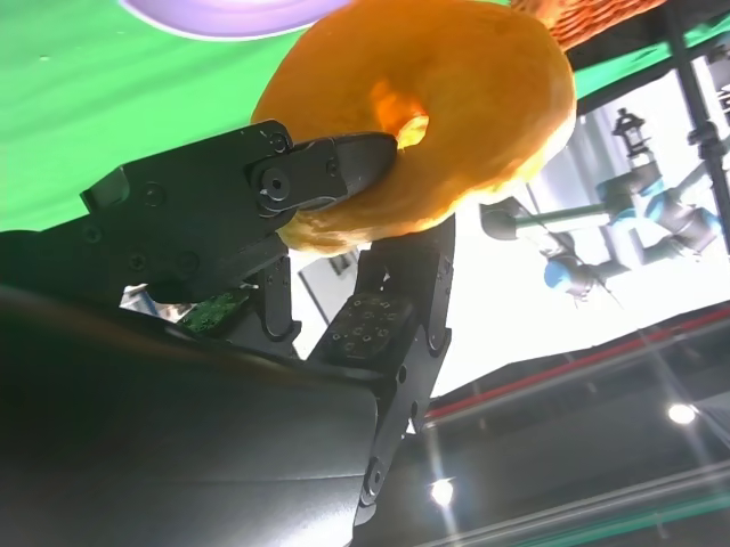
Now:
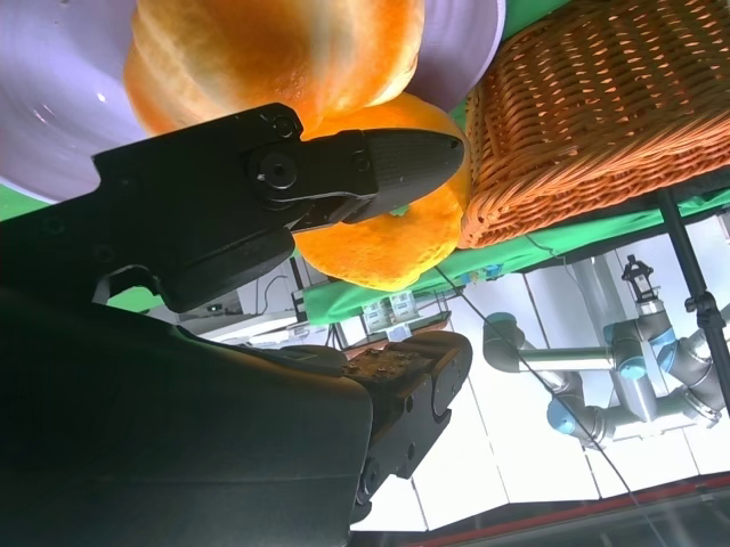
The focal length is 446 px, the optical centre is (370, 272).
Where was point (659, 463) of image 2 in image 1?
[645, 308]
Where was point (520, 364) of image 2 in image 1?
[517, 231]
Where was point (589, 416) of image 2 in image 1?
[582, 273]
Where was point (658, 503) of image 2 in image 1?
[637, 349]
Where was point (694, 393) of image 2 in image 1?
[679, 239]
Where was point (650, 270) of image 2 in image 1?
[642, 121]
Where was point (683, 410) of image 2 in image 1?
[669, 256]
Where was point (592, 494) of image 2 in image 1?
[585, 343]
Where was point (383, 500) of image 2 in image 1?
hidden
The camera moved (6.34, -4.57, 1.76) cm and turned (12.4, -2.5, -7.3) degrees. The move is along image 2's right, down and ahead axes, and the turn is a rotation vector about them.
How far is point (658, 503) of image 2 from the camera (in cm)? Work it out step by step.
In image 1: (637, 349)
Lens distortion: small
Without the rotation = (637, 349) rotated by (-12.4, 2.5, 7.3) degrees = (666, 497)
Disparity in x = 666 − 658 = 8 px, too small to triangulate
Depth ≈ 296.7 cm
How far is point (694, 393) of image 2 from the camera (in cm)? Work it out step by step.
In image 1: (679, 239)
Lens distortion: small
Without the rotation = (679, 239) rotated by (-12.4, 2.5, 7.3) degrees = (710, 379)
Disparity in x = 710 − 694 = 16 px
Pixels from centre = 710 − 370 = 340 px
Depth = (focal length × move right − pixels from centre × move ahead) / disparity = (446 × 6.34 − 340 × 1.76) / 16 = (2827.64 − 598.4) / 16 = 2229.24 / 16 = 139.3 cm
